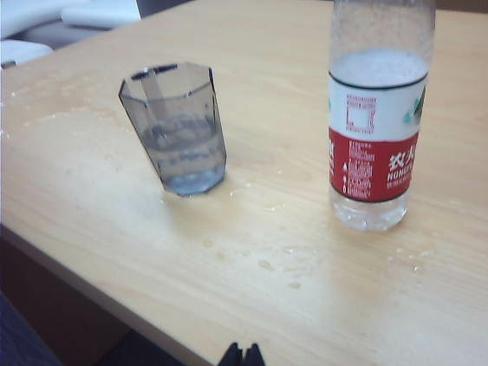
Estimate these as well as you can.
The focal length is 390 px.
Q1. Tell me the distance from the viewpoint to the mug. (in centimeters) Digits only.
A1. 32.9

Q2. Longest visible extent of the mug? (in centimeters) Digits only.
A2. 12.1

Q3. Find the depth of the bottle. (in centimeters) Digits only.
A3. 24.4

Q4. Width of the mug greater than 10 cm? Yes or no?
A4. no

